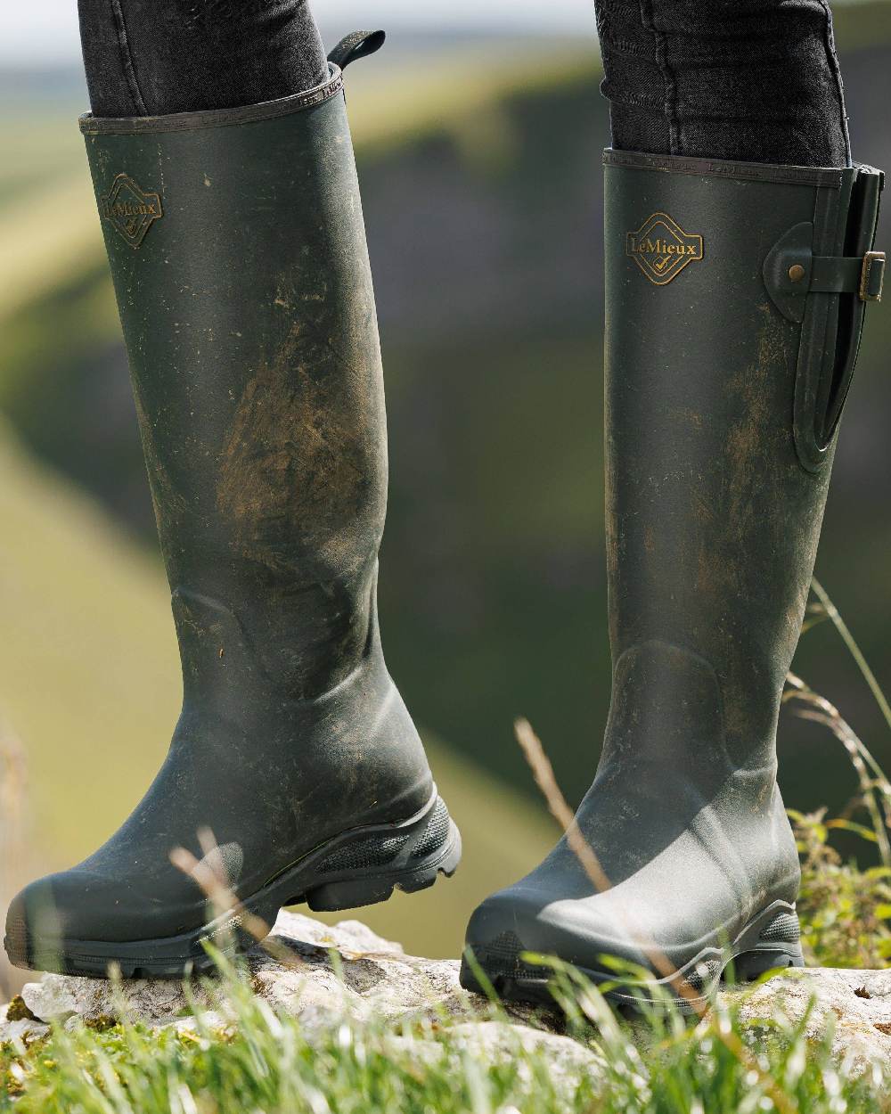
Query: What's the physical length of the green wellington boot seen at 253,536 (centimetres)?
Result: The span of the green wellington boot seen at 253,536 along its longest direction is 40.8 centimetres.
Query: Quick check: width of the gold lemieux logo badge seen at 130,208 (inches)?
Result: In reality, the gold lemieux logo badge seen at 130,208 is 1.2 inches wide.
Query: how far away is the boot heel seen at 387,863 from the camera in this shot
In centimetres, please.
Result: Along the camera's viewing axis, the boot heel seen at 387,863 is 108.1 centimetres out.
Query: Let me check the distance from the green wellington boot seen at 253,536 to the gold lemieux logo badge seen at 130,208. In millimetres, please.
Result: The distance of the green wellington boot seen at 253,536 from the gold lemieux logo badge seen at 130,208 is about 165 millimetres.
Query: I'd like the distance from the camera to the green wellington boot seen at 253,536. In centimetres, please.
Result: The camera is separated from the green wellington boot seen at 253,536 by 102.4 centimetres.
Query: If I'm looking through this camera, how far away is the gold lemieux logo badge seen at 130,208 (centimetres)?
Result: From the lens, the gold lemieux logo badge seen at 130,208 is about 100.2 centimetres away.
